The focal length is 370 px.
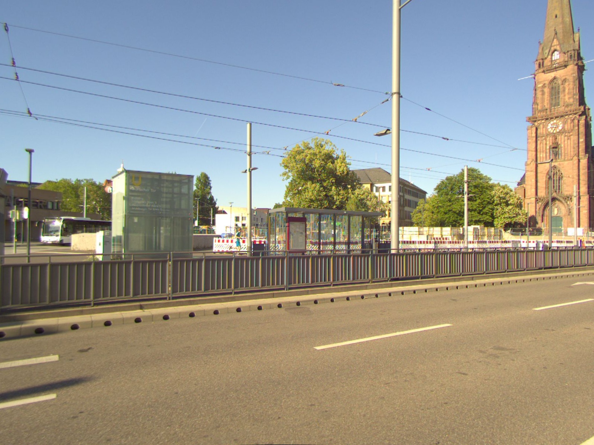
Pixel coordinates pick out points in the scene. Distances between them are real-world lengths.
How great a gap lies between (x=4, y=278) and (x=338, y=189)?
6952 centimetres

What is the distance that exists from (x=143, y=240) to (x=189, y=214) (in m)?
2.68

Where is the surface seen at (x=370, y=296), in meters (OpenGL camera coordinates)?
(1.89, -1.84, -9.51)

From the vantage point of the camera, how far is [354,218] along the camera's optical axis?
2475cm

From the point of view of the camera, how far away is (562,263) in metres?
17.4

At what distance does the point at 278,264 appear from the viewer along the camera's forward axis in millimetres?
8942

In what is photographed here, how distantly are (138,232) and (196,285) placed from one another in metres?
10.9

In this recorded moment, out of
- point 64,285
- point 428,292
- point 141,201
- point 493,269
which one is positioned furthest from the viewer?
point 141,201

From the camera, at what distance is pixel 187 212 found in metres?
18.7

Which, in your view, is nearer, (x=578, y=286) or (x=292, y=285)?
(x=292, y=285)

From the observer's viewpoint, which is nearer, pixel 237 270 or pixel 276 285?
pixel 237 270

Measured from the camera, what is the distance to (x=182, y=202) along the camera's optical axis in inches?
734

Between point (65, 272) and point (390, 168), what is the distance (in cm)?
898

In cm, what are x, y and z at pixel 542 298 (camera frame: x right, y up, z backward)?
(617, -184, -947)

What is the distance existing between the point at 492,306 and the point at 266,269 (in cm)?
512

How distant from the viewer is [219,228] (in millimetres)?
46509

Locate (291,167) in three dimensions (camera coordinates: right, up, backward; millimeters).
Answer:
(-1127, 10344, -71389)

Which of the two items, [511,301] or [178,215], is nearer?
[511,301]

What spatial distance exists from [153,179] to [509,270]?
16.1 metres

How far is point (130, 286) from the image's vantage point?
7074mm

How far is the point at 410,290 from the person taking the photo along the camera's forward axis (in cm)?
1051

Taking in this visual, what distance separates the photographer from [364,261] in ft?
34.4

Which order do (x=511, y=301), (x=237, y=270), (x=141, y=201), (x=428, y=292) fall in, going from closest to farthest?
1. (x=237, y=270)
2. (x=511, y=301)
3. (x=428, y=292)
4. (x=141, y=201)
